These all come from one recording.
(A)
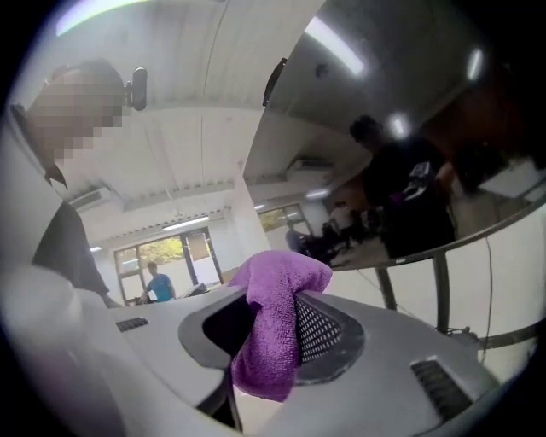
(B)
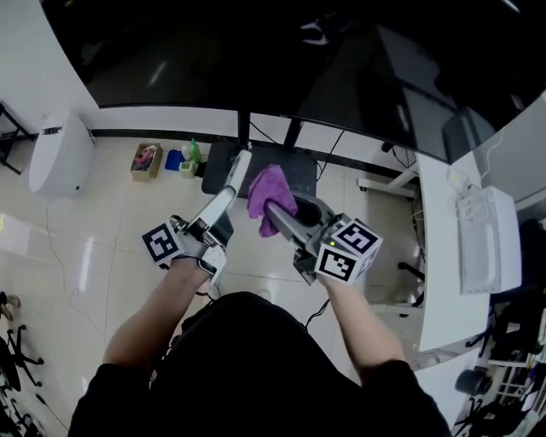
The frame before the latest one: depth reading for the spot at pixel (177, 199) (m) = 2.15
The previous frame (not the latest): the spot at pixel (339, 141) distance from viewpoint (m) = 0.27
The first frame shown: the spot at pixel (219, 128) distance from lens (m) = 1.47
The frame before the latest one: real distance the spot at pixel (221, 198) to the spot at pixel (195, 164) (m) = 1.43
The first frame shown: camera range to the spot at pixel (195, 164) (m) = 1.84
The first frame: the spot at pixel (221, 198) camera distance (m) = 3.23
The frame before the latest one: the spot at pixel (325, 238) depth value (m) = 0.39
